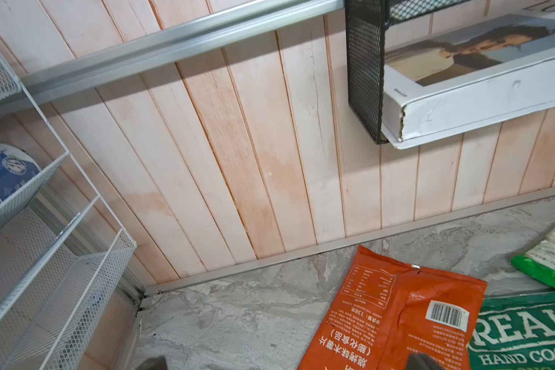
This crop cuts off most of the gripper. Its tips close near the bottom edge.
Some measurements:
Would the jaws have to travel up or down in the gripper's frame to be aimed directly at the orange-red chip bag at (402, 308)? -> Shift down.
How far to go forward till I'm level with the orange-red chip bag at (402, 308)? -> I'd say 8.2 in.
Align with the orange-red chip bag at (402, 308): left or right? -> For the orange-red chip bag at (402, 308), it's right.
